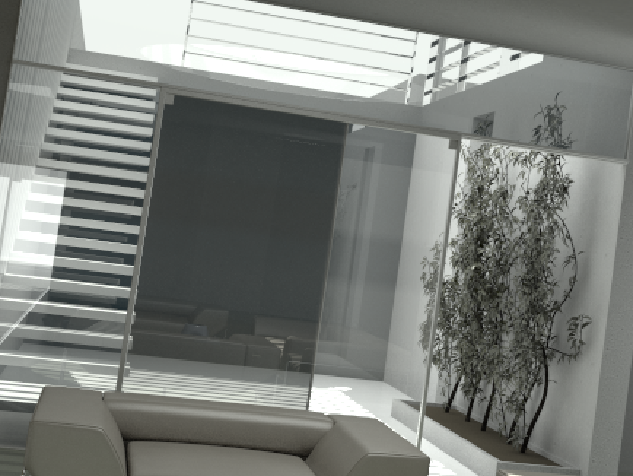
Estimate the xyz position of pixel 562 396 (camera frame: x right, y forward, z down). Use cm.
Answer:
(164, 858, 106)

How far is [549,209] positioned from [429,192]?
1157 mm

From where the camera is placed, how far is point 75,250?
747cm

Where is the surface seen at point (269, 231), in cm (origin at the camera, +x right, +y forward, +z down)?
(-27, 760, -4)

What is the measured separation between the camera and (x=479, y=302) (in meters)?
9.30

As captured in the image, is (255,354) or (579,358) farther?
(579,358)

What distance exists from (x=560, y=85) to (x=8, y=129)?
3.27 metres

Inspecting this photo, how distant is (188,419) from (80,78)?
265cm

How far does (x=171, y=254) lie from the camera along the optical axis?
7.52 m

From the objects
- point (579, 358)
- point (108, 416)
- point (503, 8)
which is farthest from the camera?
point (579, 358)

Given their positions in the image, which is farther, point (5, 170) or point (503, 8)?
point (5, 170)

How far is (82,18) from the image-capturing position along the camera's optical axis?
7465mm

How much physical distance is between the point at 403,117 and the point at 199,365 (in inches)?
74.0

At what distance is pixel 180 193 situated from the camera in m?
7.52

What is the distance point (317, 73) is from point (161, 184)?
3.66 ft

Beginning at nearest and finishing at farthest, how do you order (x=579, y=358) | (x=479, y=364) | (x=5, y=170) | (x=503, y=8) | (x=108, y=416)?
(x=108, y=416) < (x=503, y=8) < (x=5, y=170) < (x=579, y=358) < (x=479, y=364)

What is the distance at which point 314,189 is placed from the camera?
25.1 feet

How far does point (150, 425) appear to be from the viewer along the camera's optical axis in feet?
18.2

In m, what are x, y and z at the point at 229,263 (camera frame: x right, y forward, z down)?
(-0.49, 7.57, 0.14)

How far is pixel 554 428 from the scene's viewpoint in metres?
8.63

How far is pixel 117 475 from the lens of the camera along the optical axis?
4793mm

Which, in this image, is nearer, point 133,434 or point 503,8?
point 133,434

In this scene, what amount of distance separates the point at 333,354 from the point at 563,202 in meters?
1.82
